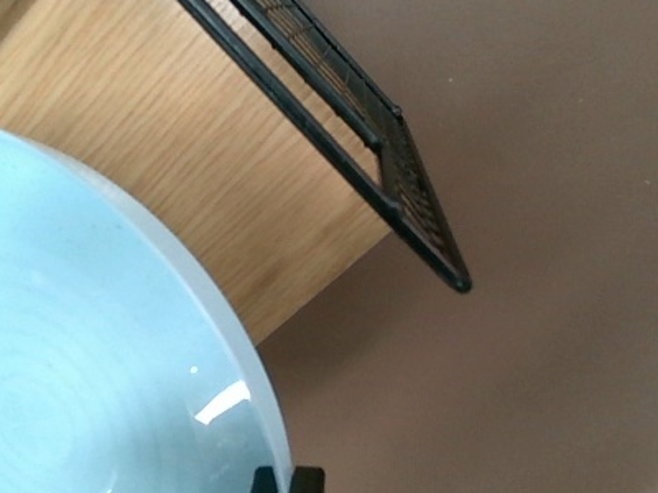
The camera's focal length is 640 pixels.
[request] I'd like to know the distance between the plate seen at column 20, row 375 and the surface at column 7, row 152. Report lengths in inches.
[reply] Straight-line distance, the plate seen at column 20, row 375 to the surface at column 7, row 152: 2.4 inches.
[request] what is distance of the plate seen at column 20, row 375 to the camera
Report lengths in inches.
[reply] Along the camera's viewing axis, the plate seen at column 20, row 375 is 6.7 inches out.
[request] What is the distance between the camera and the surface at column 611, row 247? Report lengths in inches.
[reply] Seen from the camera, the surface at column 611, row 247 lies at a depth of 16.0 inches.
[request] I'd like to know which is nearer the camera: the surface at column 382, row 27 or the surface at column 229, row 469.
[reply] Measured from the camera, the closer of the surface at column 382, row 27 and the surface at column 229, row 469 is the surface at column 229, row 469.
